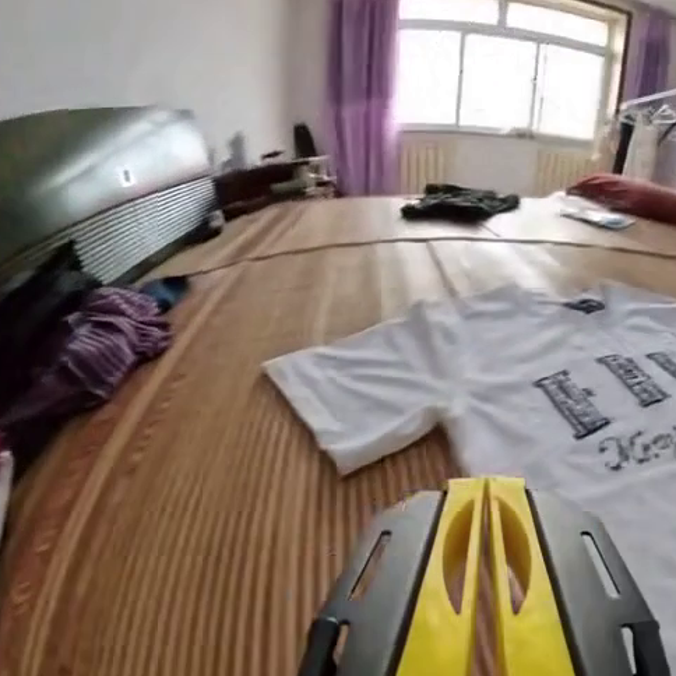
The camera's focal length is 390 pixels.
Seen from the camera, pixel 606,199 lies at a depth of 182.8 cm.
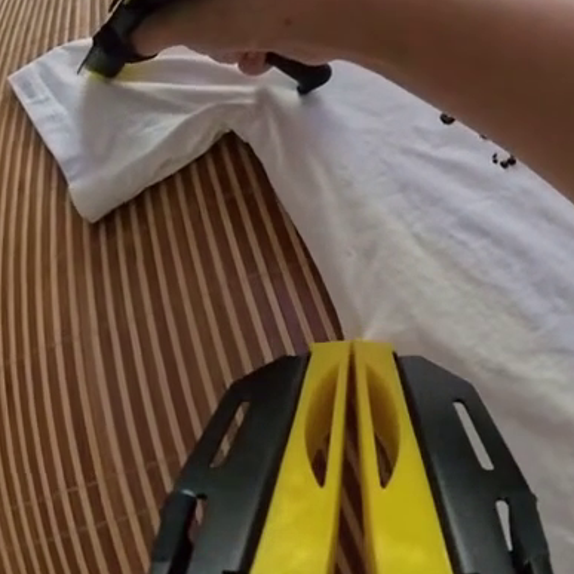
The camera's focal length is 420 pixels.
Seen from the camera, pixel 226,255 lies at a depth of 30.3 cm.
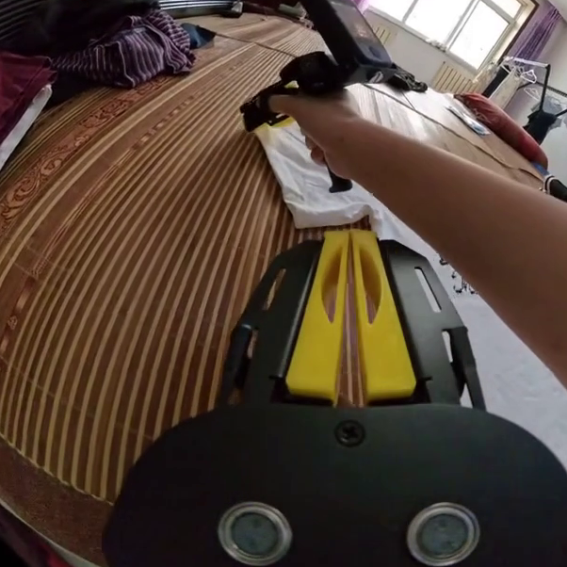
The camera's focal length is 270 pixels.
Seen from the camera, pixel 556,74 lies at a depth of 195.5 cm.
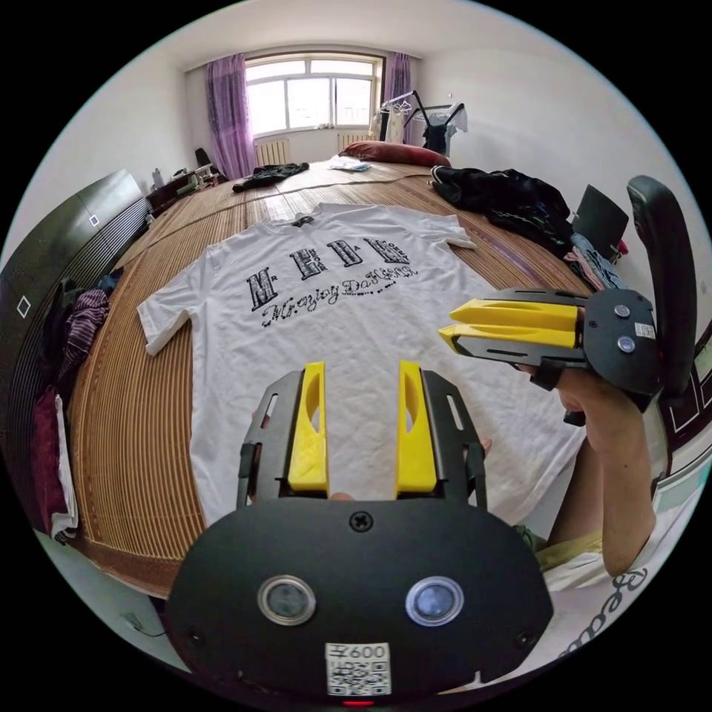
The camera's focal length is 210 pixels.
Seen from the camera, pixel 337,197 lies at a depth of 78.1 cm.
